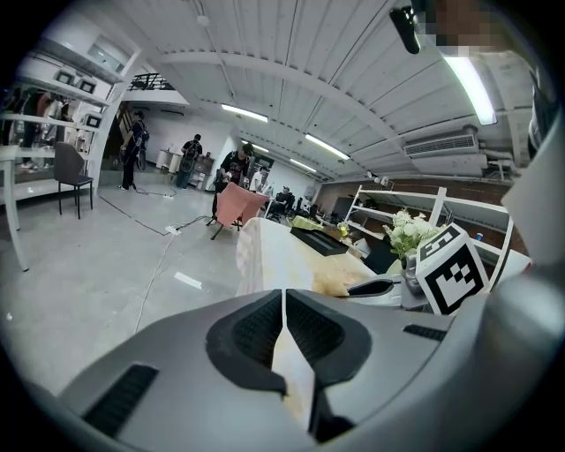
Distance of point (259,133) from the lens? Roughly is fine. 436 centimetres
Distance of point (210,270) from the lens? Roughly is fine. 122 centimetres
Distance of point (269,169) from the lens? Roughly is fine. 503 centimetres
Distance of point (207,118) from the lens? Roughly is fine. 364 centimetres
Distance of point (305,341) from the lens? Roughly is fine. 8 centimetres
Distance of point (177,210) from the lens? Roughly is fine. 212 centimetres
